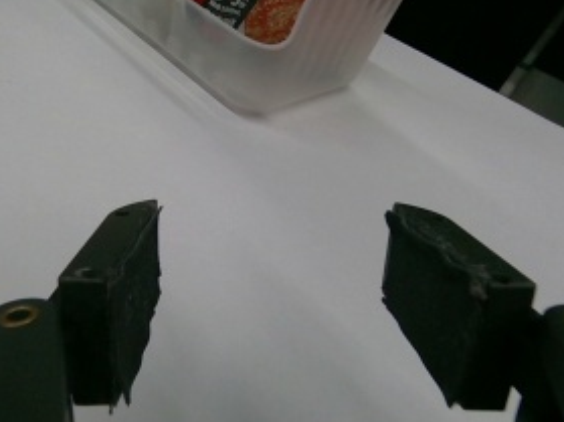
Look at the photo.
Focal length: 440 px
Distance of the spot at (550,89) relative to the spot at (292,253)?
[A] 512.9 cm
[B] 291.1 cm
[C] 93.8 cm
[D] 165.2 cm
D

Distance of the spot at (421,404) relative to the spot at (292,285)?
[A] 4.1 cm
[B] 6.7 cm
B

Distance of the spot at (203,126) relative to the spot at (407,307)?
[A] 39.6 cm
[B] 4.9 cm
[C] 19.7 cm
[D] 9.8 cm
C

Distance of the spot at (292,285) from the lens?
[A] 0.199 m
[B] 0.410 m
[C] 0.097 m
A

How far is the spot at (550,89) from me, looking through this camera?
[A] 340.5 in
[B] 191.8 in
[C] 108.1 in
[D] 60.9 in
D

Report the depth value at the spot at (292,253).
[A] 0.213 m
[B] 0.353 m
A

